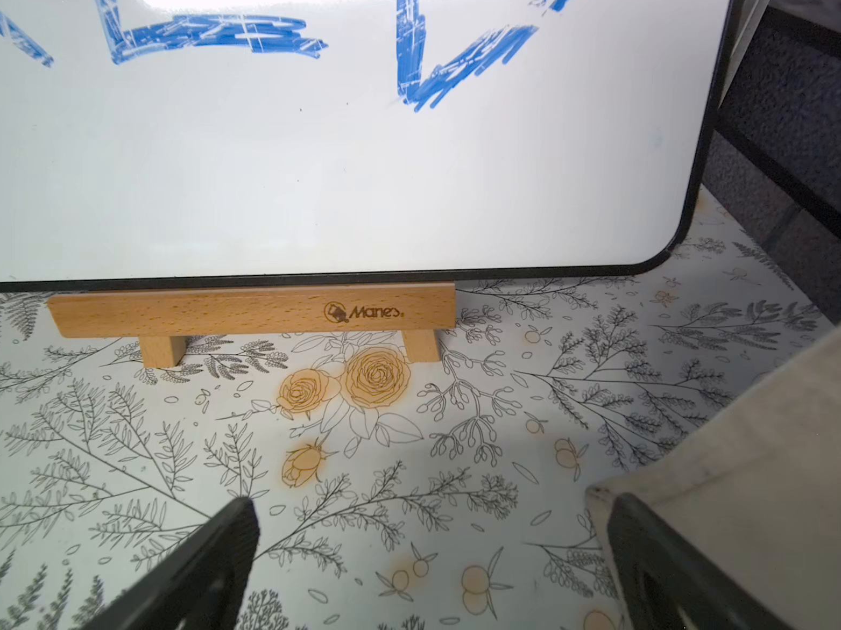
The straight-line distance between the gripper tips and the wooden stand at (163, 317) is 154 mm.
